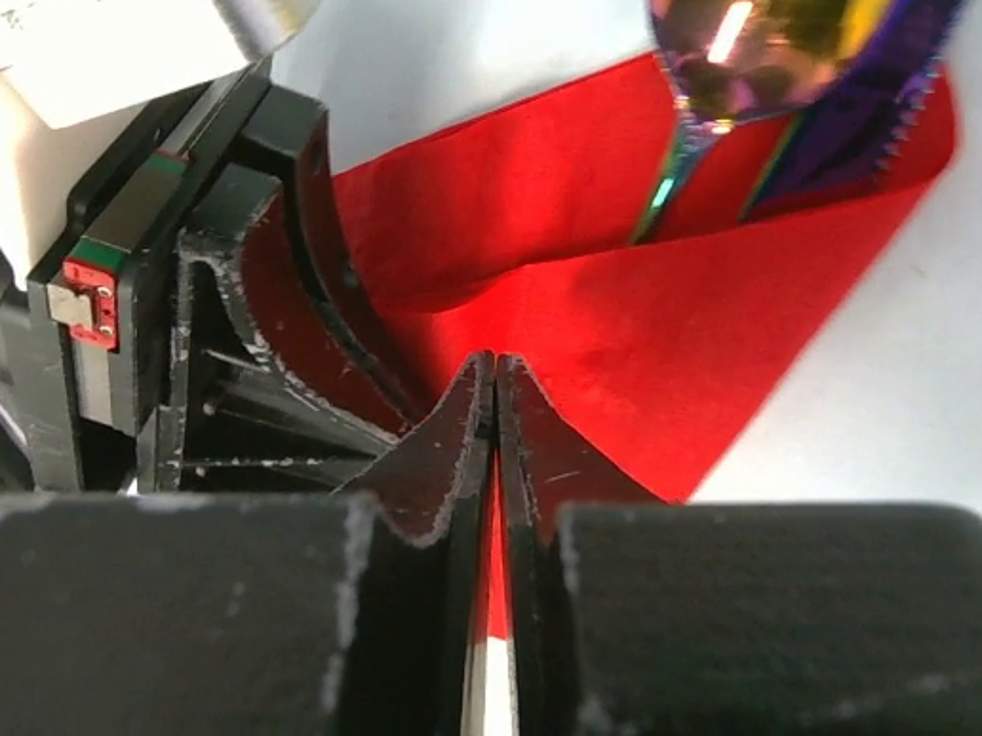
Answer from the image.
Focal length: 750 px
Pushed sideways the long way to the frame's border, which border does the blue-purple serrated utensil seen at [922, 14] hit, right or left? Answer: left
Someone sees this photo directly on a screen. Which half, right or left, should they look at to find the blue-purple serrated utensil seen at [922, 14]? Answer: right
